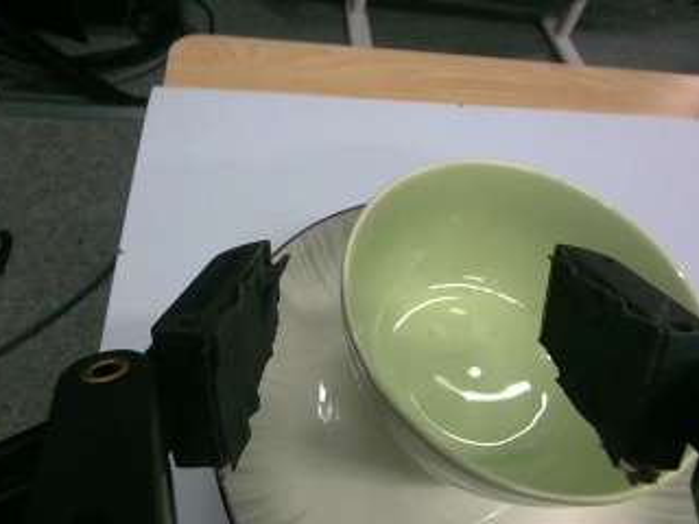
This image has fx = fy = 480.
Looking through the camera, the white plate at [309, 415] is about 180 mm away.
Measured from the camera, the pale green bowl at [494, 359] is 205 mm away.
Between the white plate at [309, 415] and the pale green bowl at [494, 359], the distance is 84 mm.
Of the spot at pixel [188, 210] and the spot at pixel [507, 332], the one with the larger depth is the spot at pixel [188, 210].
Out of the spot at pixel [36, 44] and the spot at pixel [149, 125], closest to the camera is the spot at pixel [149, 125].
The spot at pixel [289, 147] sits 277 mm from the camera.
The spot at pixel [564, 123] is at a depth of 331 mm.
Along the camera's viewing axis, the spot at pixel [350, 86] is 354 mm out.
